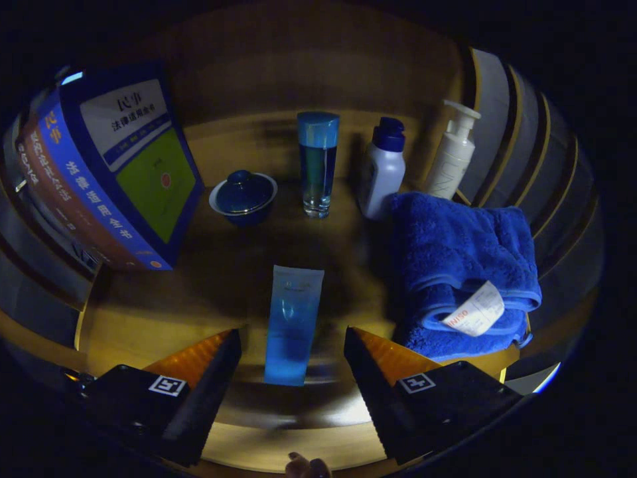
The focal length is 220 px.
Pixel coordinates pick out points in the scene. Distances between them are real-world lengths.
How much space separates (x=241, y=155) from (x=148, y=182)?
0.464 feet

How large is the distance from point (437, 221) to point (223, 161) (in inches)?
11.20

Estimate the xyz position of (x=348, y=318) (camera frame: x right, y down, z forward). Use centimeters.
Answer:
(2.9, 8.1, 18.1)

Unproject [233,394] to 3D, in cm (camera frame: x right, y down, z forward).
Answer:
(-6.6, 14.9, 12.5)

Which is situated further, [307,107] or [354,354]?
[307,107]

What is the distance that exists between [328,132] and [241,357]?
231 millimetres

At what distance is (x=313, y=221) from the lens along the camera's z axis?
0.261 meters

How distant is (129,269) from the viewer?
0.197m

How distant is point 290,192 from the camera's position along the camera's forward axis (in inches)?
11.67

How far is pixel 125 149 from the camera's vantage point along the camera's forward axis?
12.0cm

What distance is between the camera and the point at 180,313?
0.174 m

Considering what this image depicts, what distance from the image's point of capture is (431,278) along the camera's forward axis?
0.414 ft

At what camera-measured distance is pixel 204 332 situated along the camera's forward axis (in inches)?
6.44

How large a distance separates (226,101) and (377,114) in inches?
7.57

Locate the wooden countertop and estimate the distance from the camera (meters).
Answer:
(154, 319), 0.163 meters

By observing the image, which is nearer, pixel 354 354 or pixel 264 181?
pixel 354 354

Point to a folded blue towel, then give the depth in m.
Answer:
(461, 265), 0.132 m

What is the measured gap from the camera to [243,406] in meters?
0.118

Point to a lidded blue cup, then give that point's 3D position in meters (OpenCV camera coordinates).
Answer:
[243, 197], at (-0.076, -0.050, 0.209)

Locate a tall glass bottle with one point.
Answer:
(318, 164)

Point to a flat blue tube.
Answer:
(292,325)

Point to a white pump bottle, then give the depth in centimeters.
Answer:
(453,160), 20.5 centimeters

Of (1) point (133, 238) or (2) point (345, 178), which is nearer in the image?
(1) point (133, 238)
